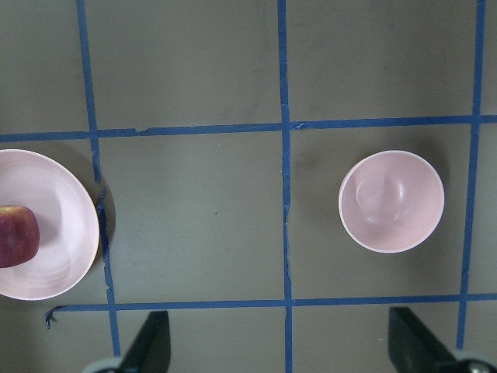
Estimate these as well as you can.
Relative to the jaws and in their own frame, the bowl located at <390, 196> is 16.0 cm to the right, 1.7 cm up and 29.2 cm forward.
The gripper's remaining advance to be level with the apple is 25.2 cm.
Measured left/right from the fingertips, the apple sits 28.0 cm to the left.
